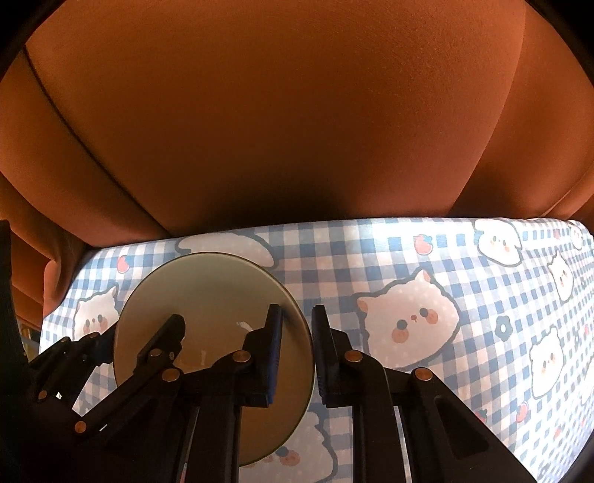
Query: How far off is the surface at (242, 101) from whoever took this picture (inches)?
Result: 4.5 in, roughly.
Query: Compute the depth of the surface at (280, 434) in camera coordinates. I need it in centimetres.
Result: About 8.4 cm.
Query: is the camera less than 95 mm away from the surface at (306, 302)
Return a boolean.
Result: false
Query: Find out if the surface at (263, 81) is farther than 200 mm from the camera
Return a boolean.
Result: false
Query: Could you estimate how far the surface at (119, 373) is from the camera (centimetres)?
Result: Close to 9.4 cm.
